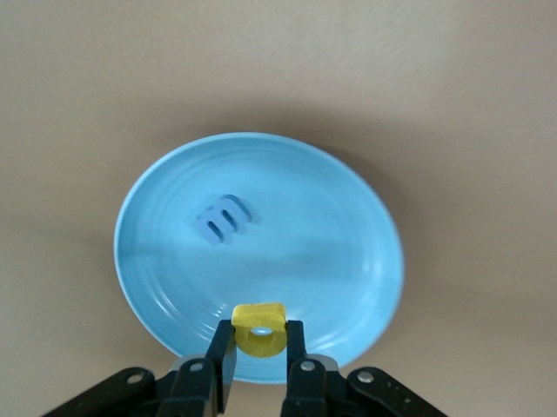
point 290,354/point 146,117 closer to camera: Point 290,354
the blue plate at 330,226 range from camera: 23.3 centimeters
point 150,13 depth: 19.9 centimeters
point 492,350 observed depth: 26.8 centimeters
Euclidean point 84,214–the blue plate at 330,226: 18.3 centimeters
Euclidean point 146,117–point 290,354: 17.6 centimeters
larger camera distance point 45,73 or point 324,391: Point 45,73
point 150,13–point 324,391 distance: 21.8 centimeters
